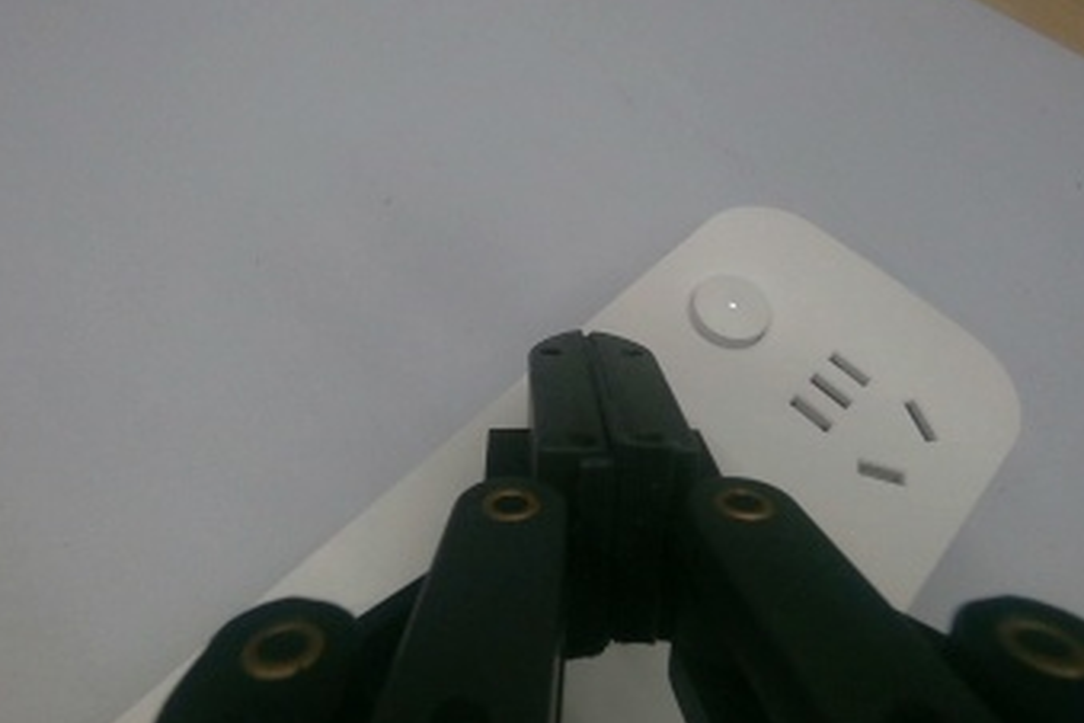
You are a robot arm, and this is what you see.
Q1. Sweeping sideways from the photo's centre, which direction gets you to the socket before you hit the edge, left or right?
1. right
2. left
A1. 1.

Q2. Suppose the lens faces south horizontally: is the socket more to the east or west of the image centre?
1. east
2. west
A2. 2.

